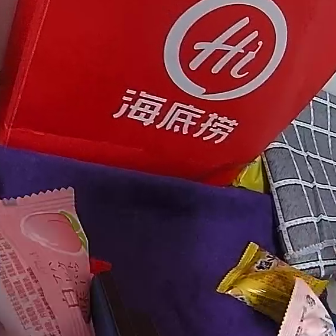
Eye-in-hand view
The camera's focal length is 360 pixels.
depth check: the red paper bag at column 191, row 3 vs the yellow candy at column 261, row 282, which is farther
That's the yellow candy.
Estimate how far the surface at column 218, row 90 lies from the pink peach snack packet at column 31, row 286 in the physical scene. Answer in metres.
Around 0.184 meters, point to point.
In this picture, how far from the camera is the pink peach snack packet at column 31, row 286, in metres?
Roughly 0.098 meters from the viewpoint.
